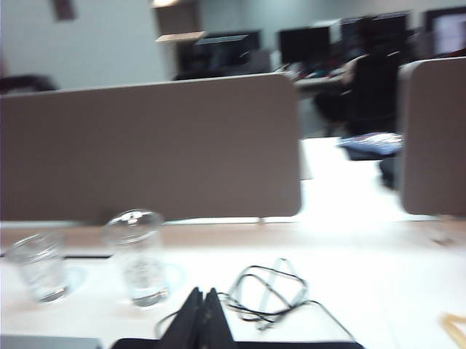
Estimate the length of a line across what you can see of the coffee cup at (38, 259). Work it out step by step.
Physical size ≈ 12.3 cm
Opposite edges: (27, 237), (58, 298)
Size in the image = √((58 - 27)² + (298 - 237)²) = 68 px
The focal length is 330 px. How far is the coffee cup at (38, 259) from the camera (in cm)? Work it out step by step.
Depth = focal length · physical size / size in the image = 330 · 12.3 / 68 = 59.7 cm
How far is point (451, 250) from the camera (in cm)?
63.3
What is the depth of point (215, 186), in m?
0.747
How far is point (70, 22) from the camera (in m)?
2.089
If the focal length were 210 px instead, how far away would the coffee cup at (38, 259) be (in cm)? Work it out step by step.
Depth = focal length · physical size / size in the image = 210 · 12.3 / 68 = 38.0 cm
